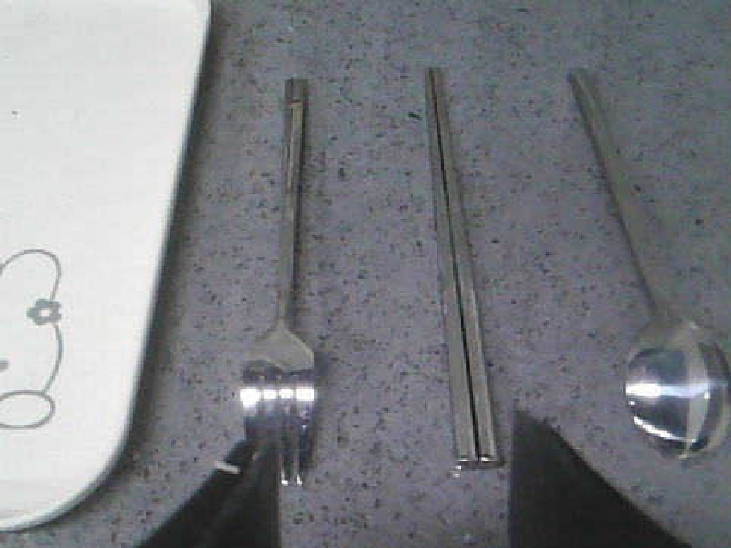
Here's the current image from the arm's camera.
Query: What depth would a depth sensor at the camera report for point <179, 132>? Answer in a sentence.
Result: It's about 30.8cm away.
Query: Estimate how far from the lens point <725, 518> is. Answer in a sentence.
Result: Point <725, 518> sits about 23.3cm away.
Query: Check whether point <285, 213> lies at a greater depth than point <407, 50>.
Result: no
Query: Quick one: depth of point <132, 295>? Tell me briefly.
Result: Estimated at 27.7cm.
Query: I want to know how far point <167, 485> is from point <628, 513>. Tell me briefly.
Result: Roughly 18.4cm.
